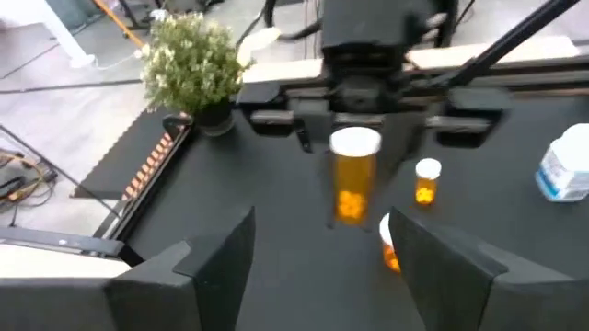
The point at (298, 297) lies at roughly 34.6 cm from the camera.
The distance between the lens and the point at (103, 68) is 333.2 cm.
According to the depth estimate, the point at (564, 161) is 32.8 cm from the camera.
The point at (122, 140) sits 221.5 cm from the camera.
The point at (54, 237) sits 23.8 cm from the camera.
